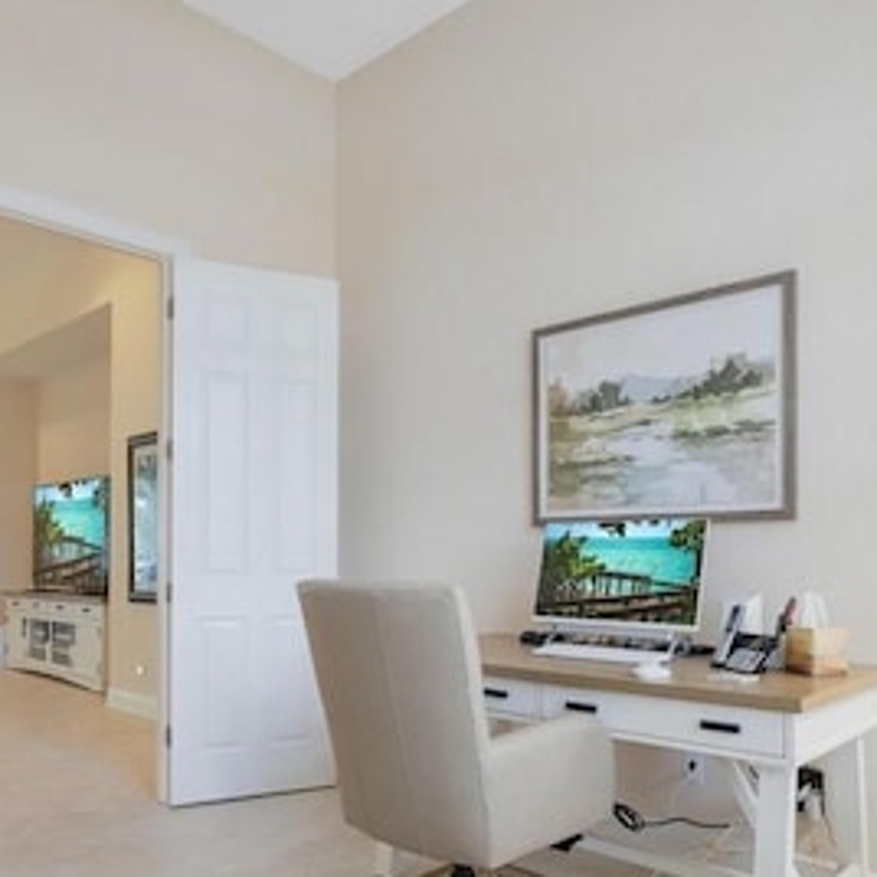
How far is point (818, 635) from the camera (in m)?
2.072
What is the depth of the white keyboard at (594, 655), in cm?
235.7
